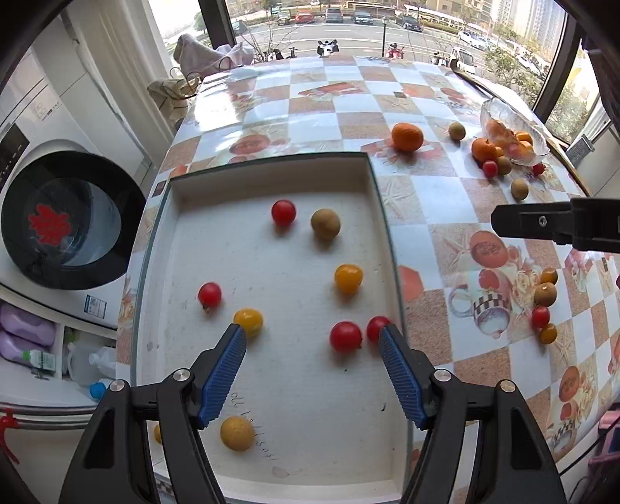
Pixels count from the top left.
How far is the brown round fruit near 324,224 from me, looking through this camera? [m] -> 0.188
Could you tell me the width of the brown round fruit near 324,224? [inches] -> 0.9
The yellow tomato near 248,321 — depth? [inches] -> 6.4
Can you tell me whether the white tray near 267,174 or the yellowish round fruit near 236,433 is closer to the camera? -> yellowish round fruit
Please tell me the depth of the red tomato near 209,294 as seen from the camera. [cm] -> 17.6
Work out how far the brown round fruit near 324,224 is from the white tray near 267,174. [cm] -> 8.7
